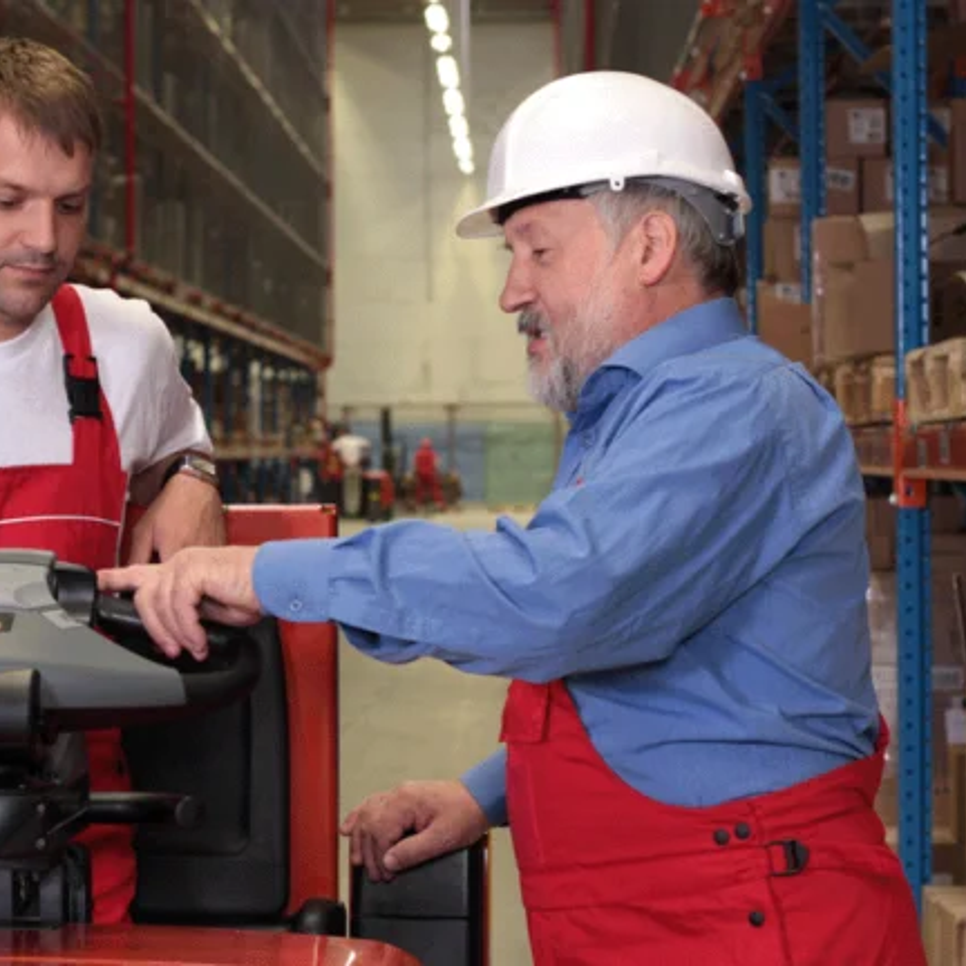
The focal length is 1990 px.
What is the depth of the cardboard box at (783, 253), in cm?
813.3
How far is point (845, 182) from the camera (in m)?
7.37
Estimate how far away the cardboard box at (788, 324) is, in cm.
789.1
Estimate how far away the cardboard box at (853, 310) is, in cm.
618.0
